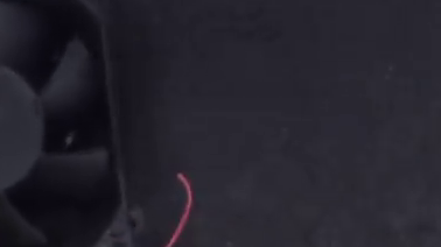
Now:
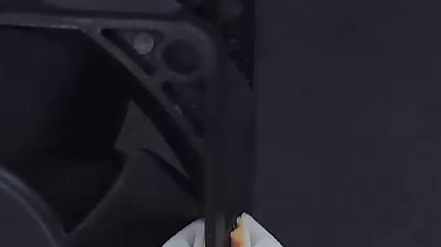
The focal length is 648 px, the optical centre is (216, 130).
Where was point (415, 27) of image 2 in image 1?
[126, 14]
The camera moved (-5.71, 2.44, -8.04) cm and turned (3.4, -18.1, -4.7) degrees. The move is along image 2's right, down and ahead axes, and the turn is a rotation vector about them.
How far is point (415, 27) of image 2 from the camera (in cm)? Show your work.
Same point in image 1: (126, 14)
Lens distortion: too large to triangulate
Depth by eye ≈ 30.5 cm
